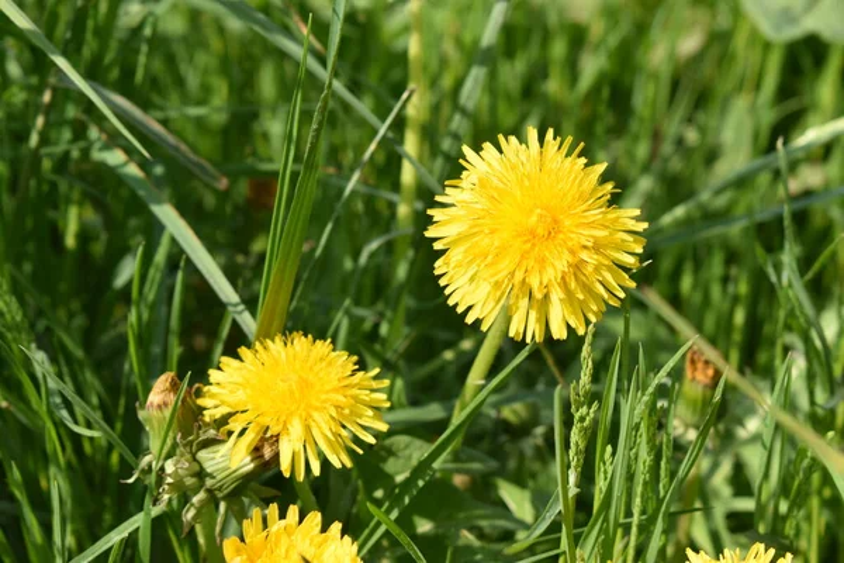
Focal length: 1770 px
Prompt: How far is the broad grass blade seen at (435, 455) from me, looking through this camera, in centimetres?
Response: Depth: 34.1 cm.

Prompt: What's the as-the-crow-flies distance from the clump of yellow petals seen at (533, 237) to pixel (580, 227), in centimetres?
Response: That's roughly 0.9 cm.

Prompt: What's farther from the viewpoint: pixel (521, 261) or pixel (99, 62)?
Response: The farther one is pixel (99, 62).

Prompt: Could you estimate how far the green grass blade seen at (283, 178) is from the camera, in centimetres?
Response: Estimated at 34.8 cm.

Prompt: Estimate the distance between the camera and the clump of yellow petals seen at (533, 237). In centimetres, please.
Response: Roughly 32.7 cm.

